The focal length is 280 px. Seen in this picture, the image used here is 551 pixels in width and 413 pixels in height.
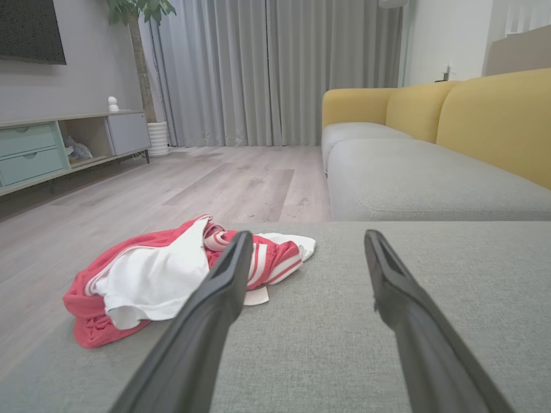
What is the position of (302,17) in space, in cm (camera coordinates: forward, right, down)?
(328.5, 31.2, -219.9)

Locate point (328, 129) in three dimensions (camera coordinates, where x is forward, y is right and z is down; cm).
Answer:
(249.6, 47.1, -69.0)

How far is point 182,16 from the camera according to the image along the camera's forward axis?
344.8cm

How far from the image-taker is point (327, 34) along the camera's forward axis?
3.31 metres

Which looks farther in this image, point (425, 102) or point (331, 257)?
point (425, 102)

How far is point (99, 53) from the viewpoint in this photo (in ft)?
9.01

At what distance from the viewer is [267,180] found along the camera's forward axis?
2.17 meters

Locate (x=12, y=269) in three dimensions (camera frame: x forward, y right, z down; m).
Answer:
(1.137, -1.008, 0.245)

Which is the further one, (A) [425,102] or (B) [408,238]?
(A) [425,102]

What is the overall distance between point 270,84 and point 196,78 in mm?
934

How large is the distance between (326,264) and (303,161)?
2.53 m

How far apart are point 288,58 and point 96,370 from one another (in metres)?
3.77

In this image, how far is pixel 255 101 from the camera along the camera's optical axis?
12.020 feet

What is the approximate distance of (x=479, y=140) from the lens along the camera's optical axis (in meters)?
1.08

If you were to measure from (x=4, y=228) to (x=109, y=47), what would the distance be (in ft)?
6.94

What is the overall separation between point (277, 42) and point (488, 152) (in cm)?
306.9

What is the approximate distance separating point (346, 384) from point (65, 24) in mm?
3206

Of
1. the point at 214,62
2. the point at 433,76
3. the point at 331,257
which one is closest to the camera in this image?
the point at 331,257

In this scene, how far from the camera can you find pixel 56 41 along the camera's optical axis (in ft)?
7.22

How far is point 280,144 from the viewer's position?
149.78 inches

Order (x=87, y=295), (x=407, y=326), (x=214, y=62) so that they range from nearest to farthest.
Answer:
(x=407, y=326) < (x=87, y=295) < (x=214, y=62)

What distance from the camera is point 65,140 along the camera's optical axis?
2.27 m

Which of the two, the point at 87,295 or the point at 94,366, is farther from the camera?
the point at 87,295
